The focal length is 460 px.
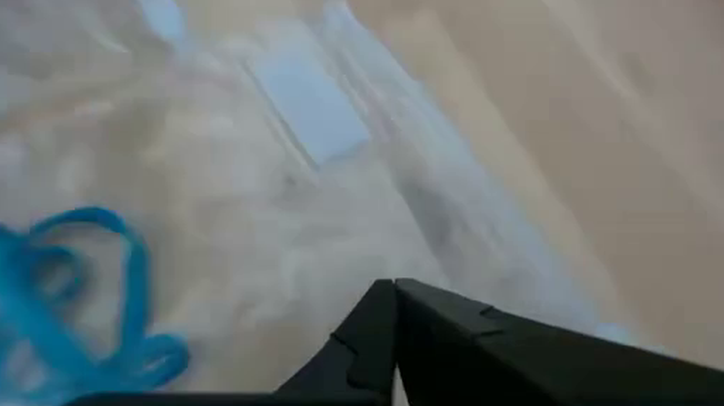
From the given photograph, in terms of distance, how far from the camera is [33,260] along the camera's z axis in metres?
0.118

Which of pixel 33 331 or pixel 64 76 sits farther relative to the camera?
pixel 64 76

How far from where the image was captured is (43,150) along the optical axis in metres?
0.130

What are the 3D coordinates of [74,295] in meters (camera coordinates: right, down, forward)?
(-0.075, 0.024, 0.115)

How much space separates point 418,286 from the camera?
0.330 feet

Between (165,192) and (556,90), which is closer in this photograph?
(165,192)

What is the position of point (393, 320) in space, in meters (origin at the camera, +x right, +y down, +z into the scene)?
(0.005, 0.021, 0.081)

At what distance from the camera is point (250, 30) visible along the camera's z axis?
0.154 meters

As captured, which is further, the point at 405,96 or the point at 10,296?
the point at 405,96

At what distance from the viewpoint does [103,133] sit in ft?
0.439

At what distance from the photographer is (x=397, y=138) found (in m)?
0.143

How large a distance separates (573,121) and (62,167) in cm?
15.8

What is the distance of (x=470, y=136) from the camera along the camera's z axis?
0.479 feet

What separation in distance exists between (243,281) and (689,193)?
0.453ft

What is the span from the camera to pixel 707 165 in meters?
0.149

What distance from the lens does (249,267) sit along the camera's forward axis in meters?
0.123

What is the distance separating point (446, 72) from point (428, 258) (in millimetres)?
65

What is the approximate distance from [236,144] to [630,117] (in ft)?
0.421

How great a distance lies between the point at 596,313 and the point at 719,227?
0.168ft

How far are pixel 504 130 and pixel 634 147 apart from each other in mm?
43

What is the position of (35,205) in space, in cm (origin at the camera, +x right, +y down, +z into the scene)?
(-9.1, 0.1, 12.4)

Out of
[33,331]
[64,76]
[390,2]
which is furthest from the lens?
[390,2]

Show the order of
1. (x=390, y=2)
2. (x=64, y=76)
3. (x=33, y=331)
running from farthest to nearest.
(x=390, y=2), (x=64, y=76), (x=33, y=331)
